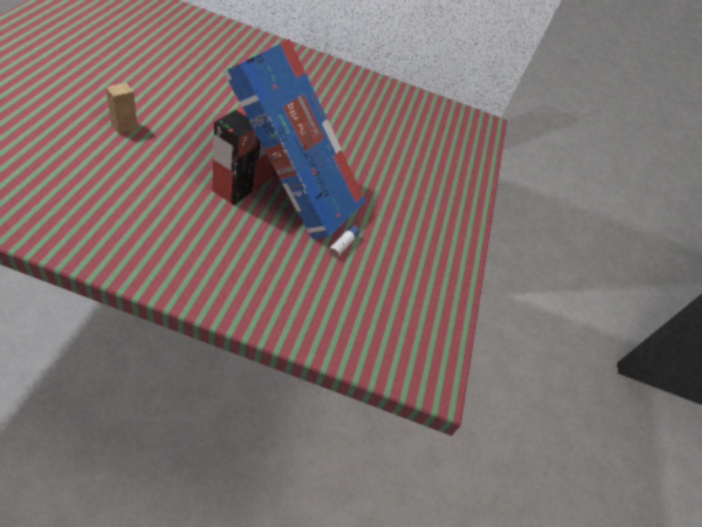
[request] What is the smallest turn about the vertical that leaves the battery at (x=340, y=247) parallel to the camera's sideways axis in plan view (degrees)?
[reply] 58 degrees
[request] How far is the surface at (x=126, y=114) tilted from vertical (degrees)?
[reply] 0 degrees
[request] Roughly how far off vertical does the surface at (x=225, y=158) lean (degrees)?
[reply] 0 degrees
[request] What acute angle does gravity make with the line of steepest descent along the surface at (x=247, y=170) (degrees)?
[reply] 0 degrees
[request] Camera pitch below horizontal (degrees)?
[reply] 48 degrees
